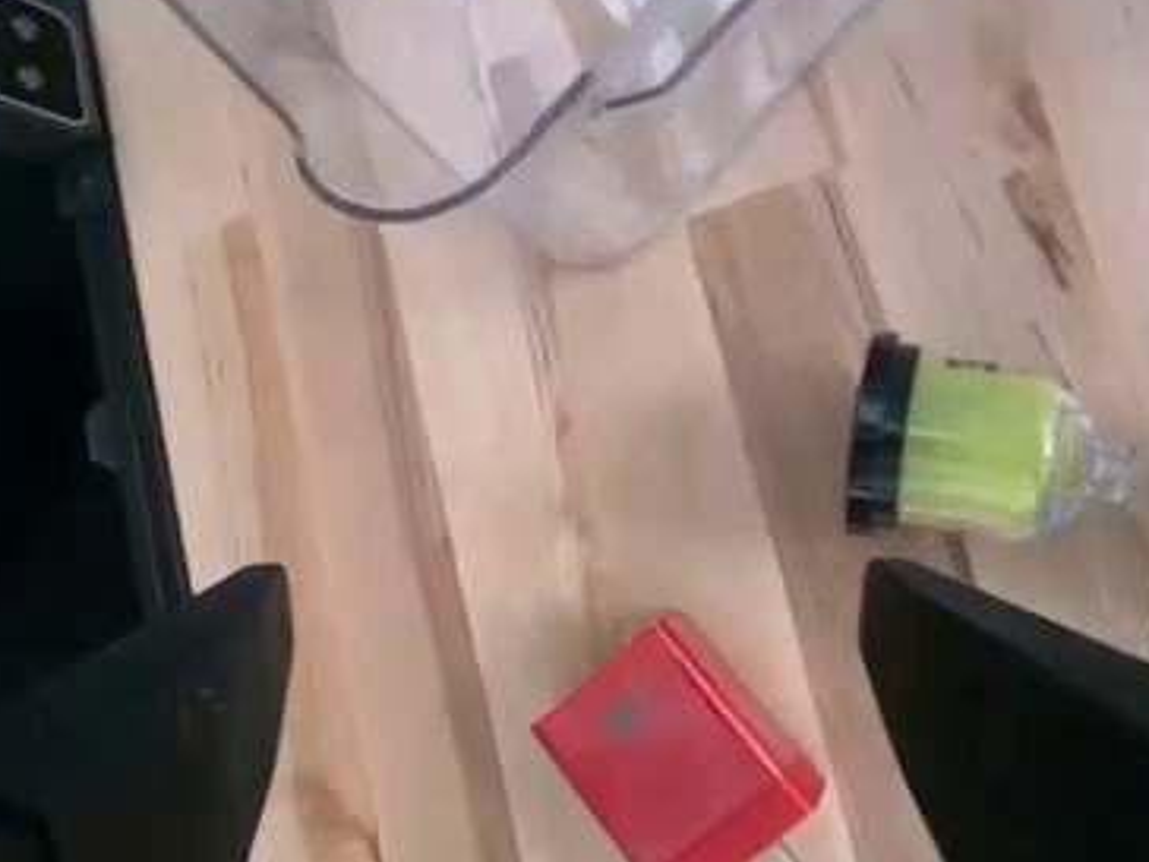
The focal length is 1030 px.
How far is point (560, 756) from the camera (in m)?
0.245
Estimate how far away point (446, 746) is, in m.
0.289
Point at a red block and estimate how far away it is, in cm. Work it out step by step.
Pixel: (686, 768)
Endpoints: (603, 667), (752, 855)
Span in the image = sqrt((752 - 603)**2 + (855 - 667)**2) = 240 px
Real span ~ 5.3 cm
Distance = focal length * real span / span in the image = 1030 * 5.3 / 240 = 22.7 cm
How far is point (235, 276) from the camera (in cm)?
32.8
